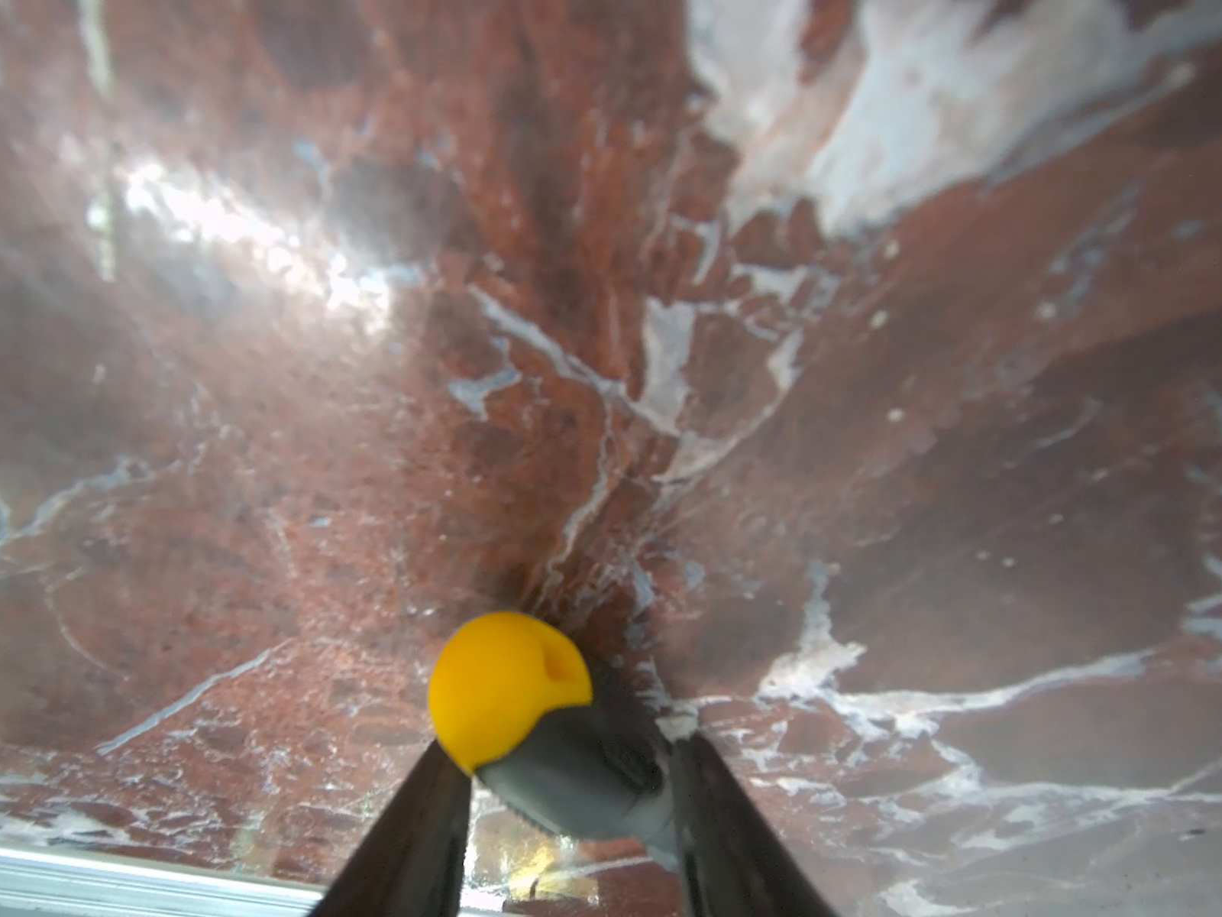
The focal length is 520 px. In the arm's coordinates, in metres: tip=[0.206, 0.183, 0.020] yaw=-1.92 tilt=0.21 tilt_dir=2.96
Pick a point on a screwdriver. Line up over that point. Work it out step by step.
Screwdriver: at (510, 690)
Spot straight below the gripper: (568, 676)
Offset right in the image ≈ -0.009 m
Offset up in the image ≈ 0.023 m (as if seen from straight overhead; perspective puts the point's pixel below the landing spot)
Image right, in the arm's axes = (cos(yaw), sin(yaw)) = (cos(-1.92), sin(-1.92)) = (-0.342, -0.940)
Image up, in the arm's axes = (-sin(yaw), cos(yaw)) = (0.940, -0.342)
Move = offset right × image right + offset up × image up = -0.009 × (-0.342, -0.940) + 0.023 × (0.940, -0.342) = (0.025, 0.001) m
Goal = tip + move = (0.206, 0.183) + (0.025, 0.001) = (0.231, 0.184) m
Length of the move = √(0.025² + 0.001²) = 0.025 m
Already lined up (within 0.02 m)? 0.025 ≥ 0.02, so no
